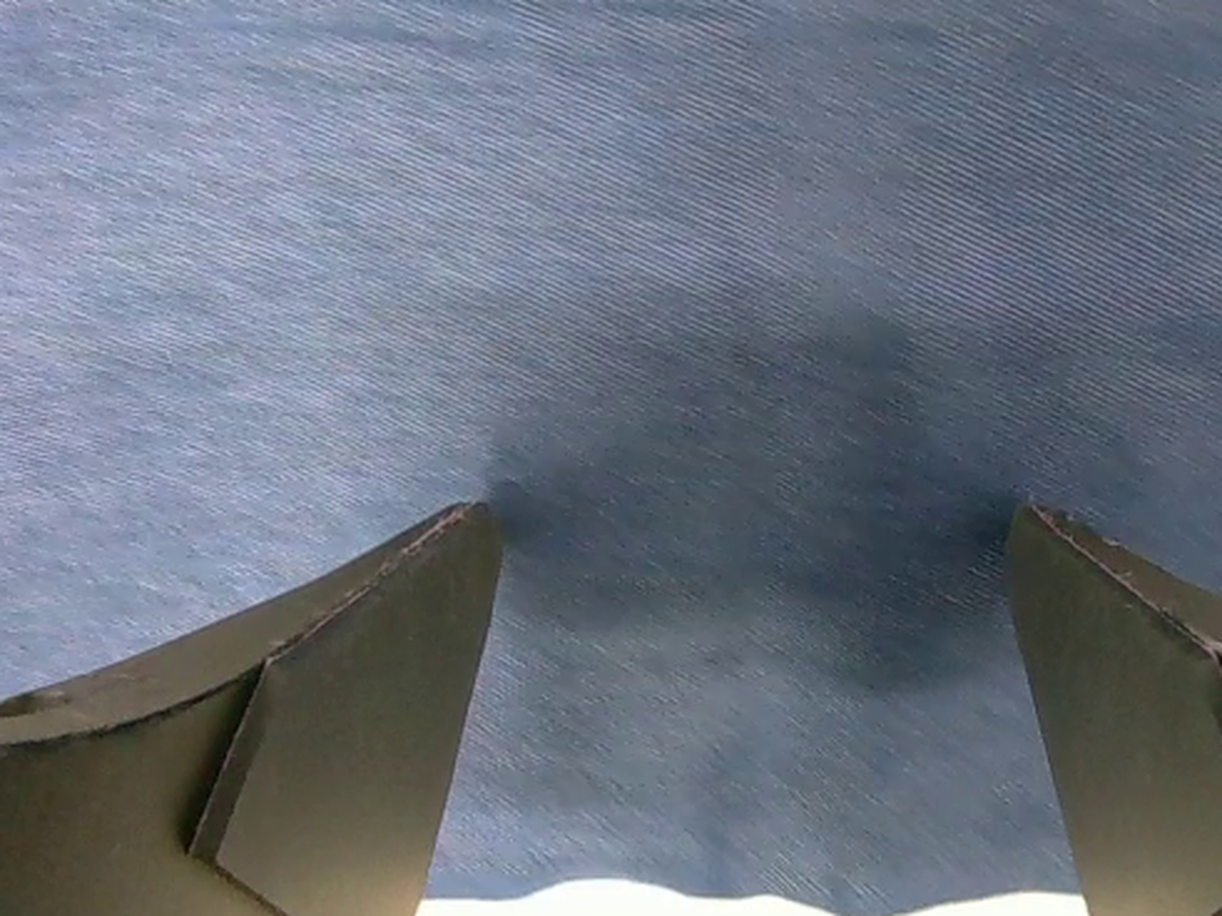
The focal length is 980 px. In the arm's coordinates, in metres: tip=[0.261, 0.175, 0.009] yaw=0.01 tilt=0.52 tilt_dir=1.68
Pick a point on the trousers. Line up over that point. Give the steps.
Trousers: pixel (755, 172)
Going straight down, the gripper lands at: (747, 518)
Offset right in the picture ≈ 0.002 m
Offset up in the picture ≈ 0.053 m
Picture right, in the arm's axes = (cos(yaw), sin(yaw)) = (cos(0.01), sin(0.01)) = (1.000, 0.010)
Picture up, in the arm's axes = (-sin(yaw), cos(yaw)) = (-0.010, 1.000)
Move = offset right × picture right + offset up × picture up = 0.002 × (1.000, 0.010) + 0.053 × (-0.010, 1.000) = (0.001, 0.053) m
Goal = tip + move = (0.261, 0.175) + (0.001, 0.053) = (0.262, 0.228) m
Distance to move = √(0.001² + 0.053²) = 0.053 m
Lined up before moving (within 0.02 m)? 0.053 ≥ 0.02, so no
